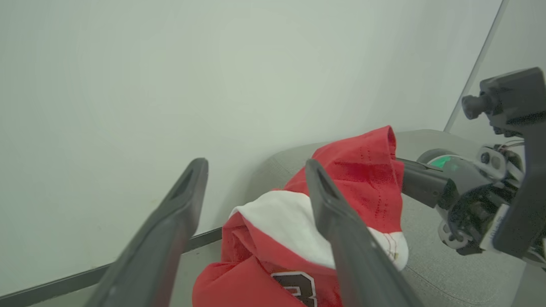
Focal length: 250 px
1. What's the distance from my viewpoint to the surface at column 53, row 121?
14.5 inches
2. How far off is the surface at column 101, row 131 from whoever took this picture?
16.6 inches
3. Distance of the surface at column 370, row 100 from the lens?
36.6 inches
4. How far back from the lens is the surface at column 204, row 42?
18.1 inches
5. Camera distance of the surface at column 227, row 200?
28.8 inches
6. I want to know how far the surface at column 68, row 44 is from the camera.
13.1 inches
